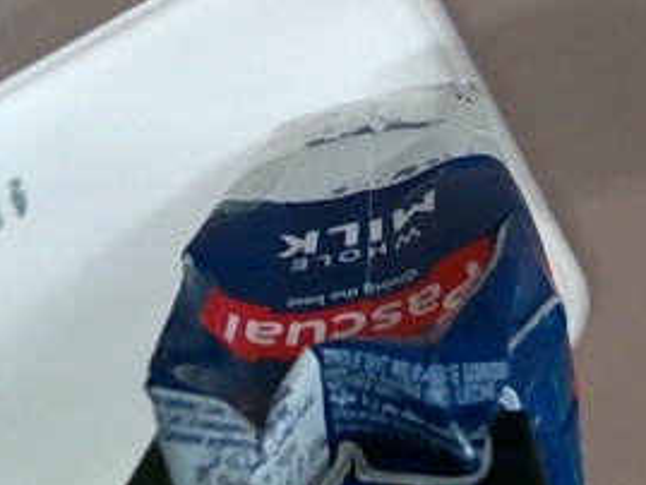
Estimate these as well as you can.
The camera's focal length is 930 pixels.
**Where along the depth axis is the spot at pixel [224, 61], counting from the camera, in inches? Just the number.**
14.5

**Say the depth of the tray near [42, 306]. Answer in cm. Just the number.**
40.9

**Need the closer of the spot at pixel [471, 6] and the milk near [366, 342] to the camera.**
milk near [366, 342]

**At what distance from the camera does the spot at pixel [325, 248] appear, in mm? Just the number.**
154

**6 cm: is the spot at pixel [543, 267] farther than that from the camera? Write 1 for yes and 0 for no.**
1

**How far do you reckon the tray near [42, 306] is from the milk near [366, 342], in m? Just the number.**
0.304

